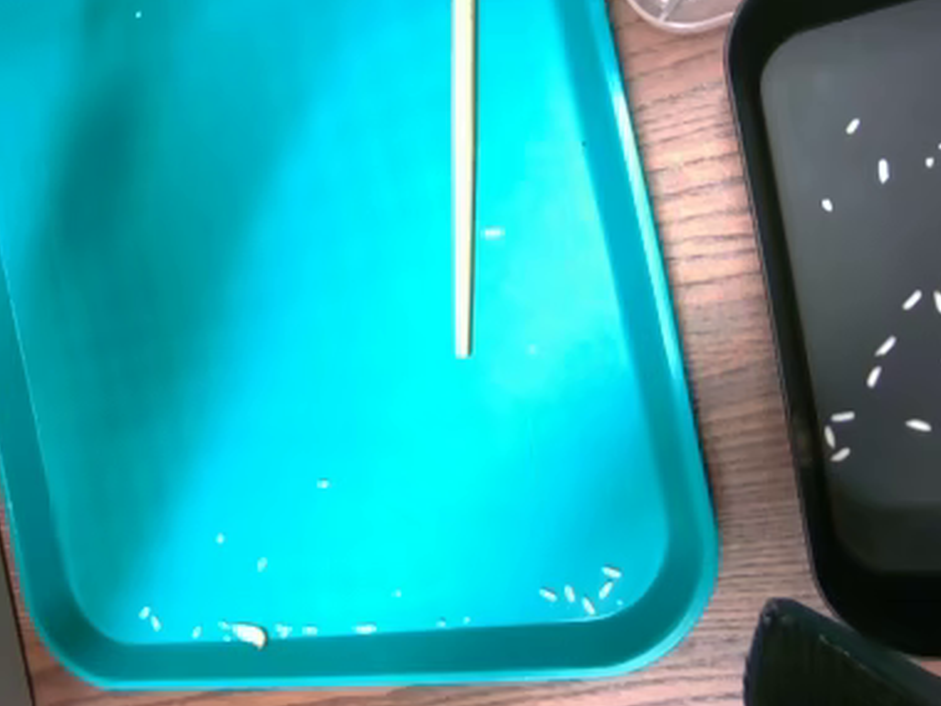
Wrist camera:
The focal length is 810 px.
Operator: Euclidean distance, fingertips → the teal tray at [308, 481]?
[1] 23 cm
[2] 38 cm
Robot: [1]
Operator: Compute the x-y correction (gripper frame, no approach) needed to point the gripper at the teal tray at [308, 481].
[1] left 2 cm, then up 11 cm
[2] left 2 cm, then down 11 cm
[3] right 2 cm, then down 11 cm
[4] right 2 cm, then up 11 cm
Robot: [2]
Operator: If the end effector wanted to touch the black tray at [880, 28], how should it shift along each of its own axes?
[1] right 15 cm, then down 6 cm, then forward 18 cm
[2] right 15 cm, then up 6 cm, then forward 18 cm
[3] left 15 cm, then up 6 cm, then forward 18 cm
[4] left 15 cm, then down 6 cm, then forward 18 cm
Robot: [2]
